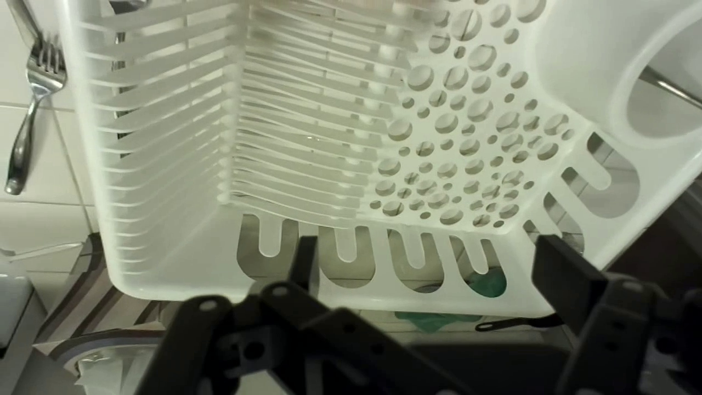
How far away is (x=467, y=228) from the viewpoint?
49.5cm

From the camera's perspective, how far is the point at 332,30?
325mm

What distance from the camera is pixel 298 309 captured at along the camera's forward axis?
0.106 metres

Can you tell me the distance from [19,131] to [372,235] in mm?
343

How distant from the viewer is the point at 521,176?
0.452 meters

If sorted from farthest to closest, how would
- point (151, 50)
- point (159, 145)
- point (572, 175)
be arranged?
point (572, 175)
point (159, 145)
point (151, 50)

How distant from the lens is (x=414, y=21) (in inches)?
12.68

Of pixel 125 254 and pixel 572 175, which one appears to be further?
pixel 572 175

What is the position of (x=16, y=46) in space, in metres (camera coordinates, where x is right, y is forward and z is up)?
(-0.258, 0.307, 0.117)

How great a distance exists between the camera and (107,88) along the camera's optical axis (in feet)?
0.723

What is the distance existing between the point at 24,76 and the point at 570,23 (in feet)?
1.445

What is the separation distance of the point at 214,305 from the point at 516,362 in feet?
0.247

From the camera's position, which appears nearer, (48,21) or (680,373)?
(680,373)

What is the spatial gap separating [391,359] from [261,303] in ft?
0.146

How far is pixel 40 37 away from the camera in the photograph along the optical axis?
304 mm

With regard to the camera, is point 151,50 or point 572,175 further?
point 572,175

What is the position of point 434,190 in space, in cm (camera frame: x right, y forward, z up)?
(8.9, 44.8, 1.1)

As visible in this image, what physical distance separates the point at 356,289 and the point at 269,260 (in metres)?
0.090

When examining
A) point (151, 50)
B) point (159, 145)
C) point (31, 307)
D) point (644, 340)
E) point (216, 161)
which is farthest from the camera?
point (31, 307)

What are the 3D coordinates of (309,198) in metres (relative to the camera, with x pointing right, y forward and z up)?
(-0.046, 0.417, 0.003)

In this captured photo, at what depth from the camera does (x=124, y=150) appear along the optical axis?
0.818ft

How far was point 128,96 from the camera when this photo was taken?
0.231 meters

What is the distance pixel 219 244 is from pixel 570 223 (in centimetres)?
36.9
